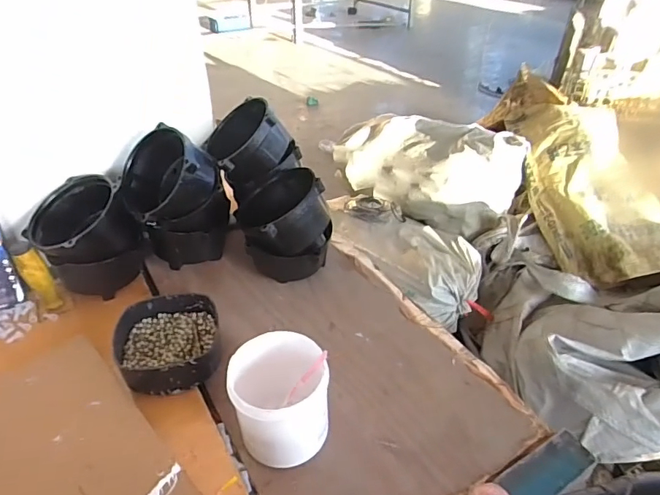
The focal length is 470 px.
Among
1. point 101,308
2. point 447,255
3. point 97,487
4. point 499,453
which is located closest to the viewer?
point 97,487

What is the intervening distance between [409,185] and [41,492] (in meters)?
1.456

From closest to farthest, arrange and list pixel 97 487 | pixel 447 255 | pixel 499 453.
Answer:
1. pixel 97 487
2. pixel 499 453
3. pixel 447 255

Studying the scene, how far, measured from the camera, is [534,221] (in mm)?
1621

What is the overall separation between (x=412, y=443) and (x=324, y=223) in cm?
30.2

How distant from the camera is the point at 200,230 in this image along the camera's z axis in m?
0.667

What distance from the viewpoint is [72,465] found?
46.7 centimetres

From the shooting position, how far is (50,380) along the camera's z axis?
0.555m

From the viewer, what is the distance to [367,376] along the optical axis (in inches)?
22.62

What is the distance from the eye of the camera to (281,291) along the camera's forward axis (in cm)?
69.6

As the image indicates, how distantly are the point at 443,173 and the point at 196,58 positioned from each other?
1083 millimetres

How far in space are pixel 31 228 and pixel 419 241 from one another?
115.2 cm

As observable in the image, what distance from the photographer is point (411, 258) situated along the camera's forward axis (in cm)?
144.4

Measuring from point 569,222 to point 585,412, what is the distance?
0.620 metres

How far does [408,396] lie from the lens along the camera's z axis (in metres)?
0.550

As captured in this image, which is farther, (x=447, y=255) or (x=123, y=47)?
(x=447, y=255)

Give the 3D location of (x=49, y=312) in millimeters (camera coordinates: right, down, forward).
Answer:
(-389, 91, 650)

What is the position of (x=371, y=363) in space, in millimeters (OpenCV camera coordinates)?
(52, 146, 591)

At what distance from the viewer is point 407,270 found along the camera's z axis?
55.63 inches

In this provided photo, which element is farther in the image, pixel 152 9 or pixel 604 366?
pixel 604 366

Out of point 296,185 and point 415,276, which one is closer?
point 296,185

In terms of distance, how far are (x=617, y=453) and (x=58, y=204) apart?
4.342ft

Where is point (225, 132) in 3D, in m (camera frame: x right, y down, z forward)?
(-0.169, -0.185, 0.756)
